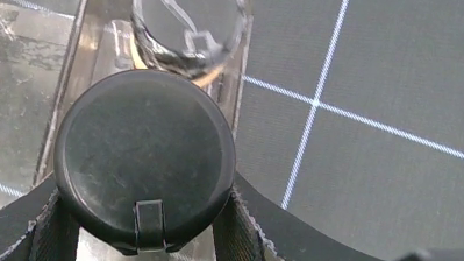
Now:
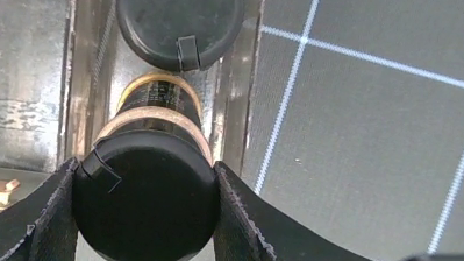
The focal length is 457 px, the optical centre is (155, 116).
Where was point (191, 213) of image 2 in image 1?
moved
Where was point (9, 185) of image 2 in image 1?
out of view
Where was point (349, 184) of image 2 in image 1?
out of view
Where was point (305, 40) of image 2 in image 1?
out of view
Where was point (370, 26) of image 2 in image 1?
out of view
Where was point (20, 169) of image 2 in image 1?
out of view
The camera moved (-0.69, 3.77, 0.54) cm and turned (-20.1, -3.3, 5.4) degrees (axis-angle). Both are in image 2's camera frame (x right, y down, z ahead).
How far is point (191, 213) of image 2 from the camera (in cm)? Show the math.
Same point in image 1: it moved, so can't triangulate
Depth by eye ~ 12.3 cm
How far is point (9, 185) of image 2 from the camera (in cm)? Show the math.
Same point in image 1: out of view, so can't triangulate
Depth by eye ~ 22.5 cm
